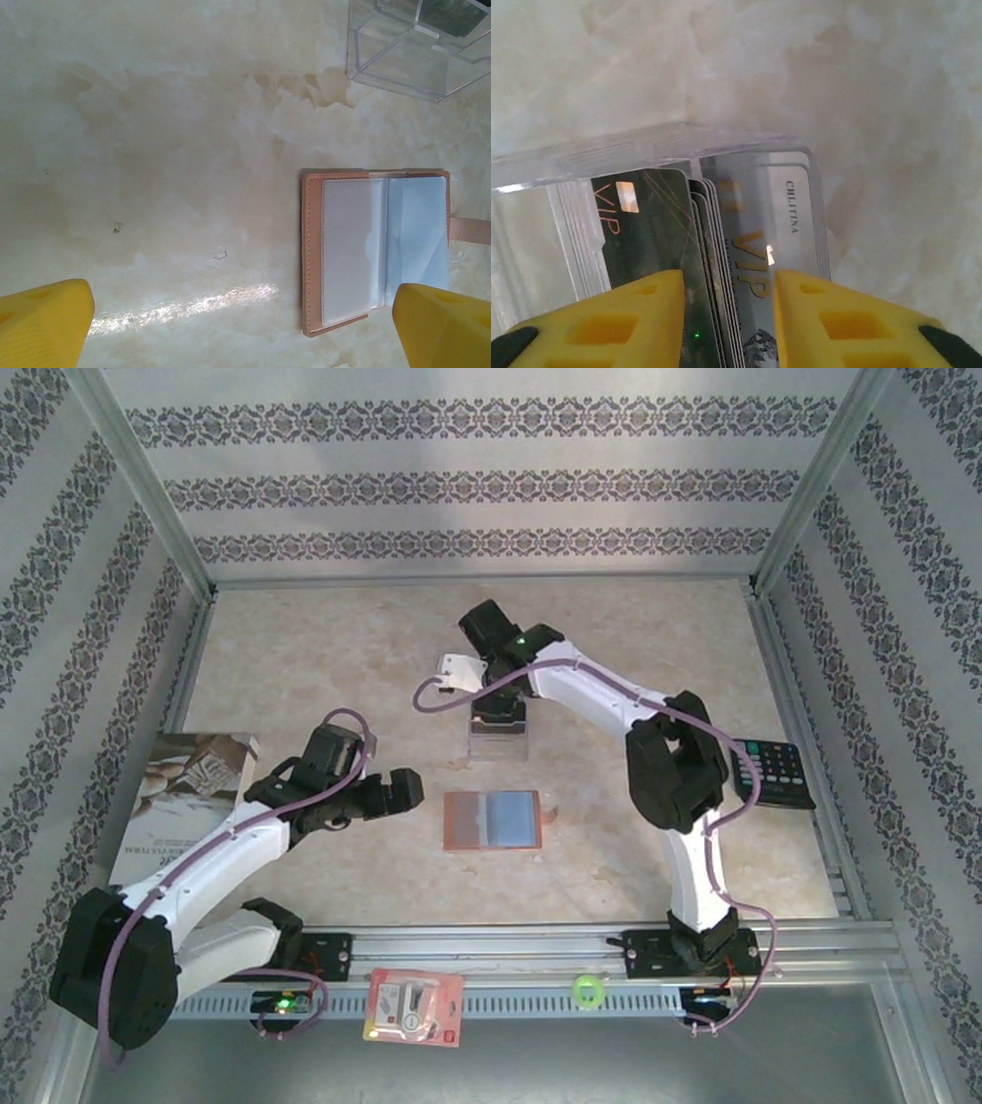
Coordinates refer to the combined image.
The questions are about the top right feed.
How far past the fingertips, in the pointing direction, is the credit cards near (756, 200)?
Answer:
Around 1.4 in to go.
